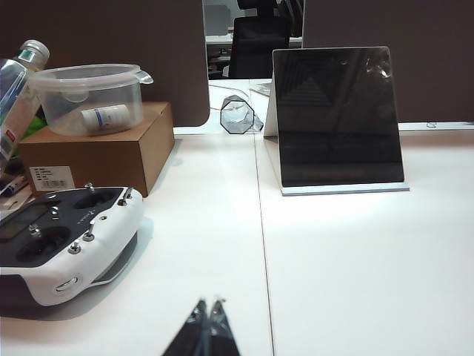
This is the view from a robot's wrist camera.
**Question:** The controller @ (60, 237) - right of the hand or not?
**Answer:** no

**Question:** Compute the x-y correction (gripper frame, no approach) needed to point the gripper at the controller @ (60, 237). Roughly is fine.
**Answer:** left 7 in, then down 5 in

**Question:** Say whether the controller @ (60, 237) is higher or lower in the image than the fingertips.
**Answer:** higher

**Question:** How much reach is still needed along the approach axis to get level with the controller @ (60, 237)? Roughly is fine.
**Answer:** 8 in

